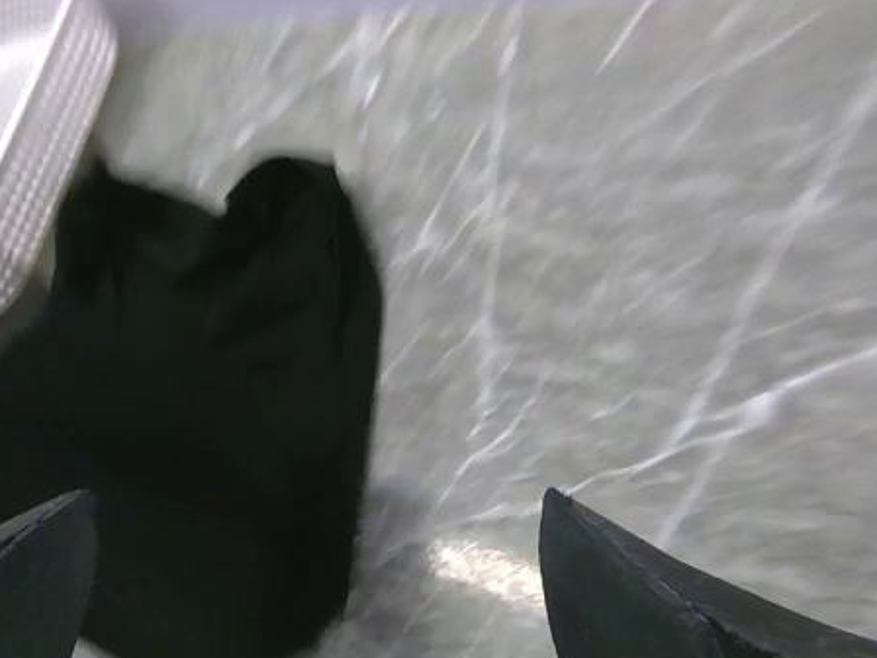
[INFO] the black cloth @ <192, 380> depth along approach from fingertips (centimetres): 26.7
[INFO] sideways alignment to the black cloth @ <192, 380> (centimetres): 9.6 to the left
